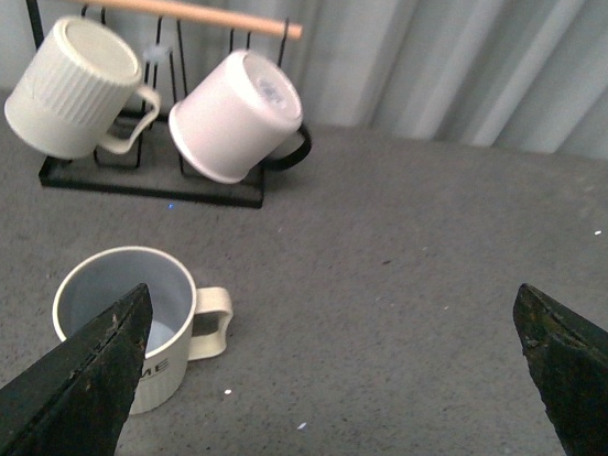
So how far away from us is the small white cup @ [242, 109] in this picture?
Depth: 35.9cm.
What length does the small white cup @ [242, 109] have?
I'd guess 12.0cm.
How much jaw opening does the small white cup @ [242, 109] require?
It measures about 8.5cm.
